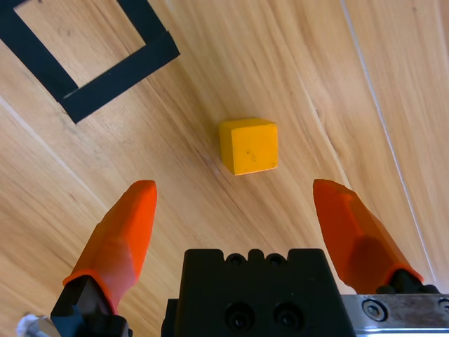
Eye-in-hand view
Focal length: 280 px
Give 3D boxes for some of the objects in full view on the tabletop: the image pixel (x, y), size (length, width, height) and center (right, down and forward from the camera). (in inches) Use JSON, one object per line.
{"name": "yellow cube", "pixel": [249, 145], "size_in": [1.6, 1.6, 1.5], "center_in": [0.7, -0.9, 9.7]}

